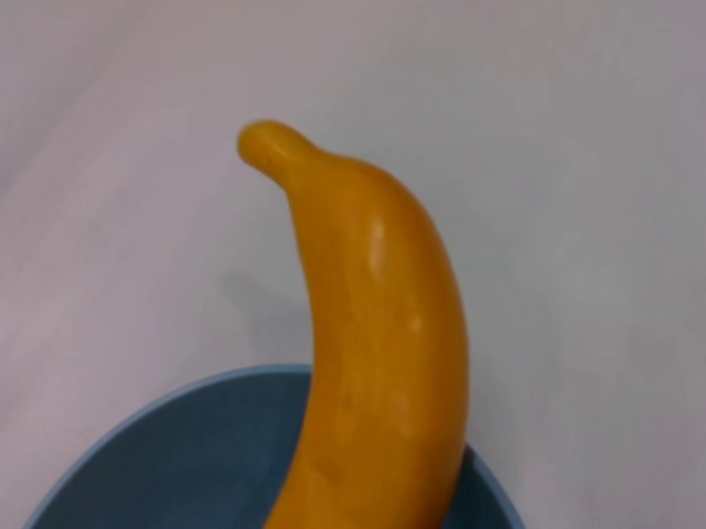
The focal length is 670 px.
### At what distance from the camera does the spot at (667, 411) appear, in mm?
238 millimeters.

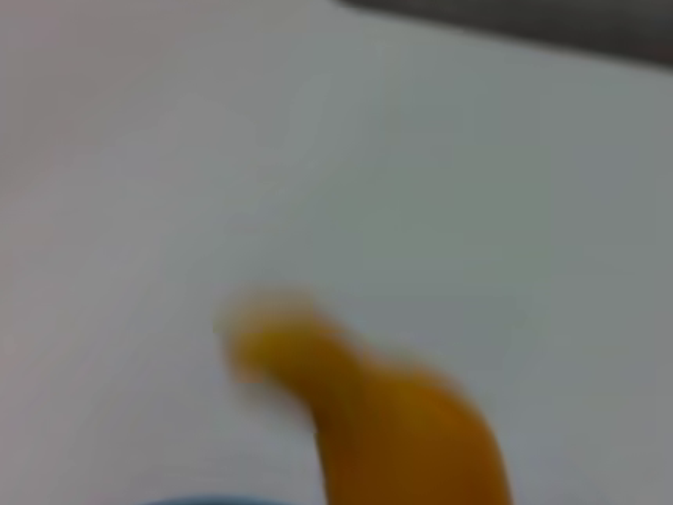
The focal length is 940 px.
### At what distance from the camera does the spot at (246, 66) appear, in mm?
559 millimeters.

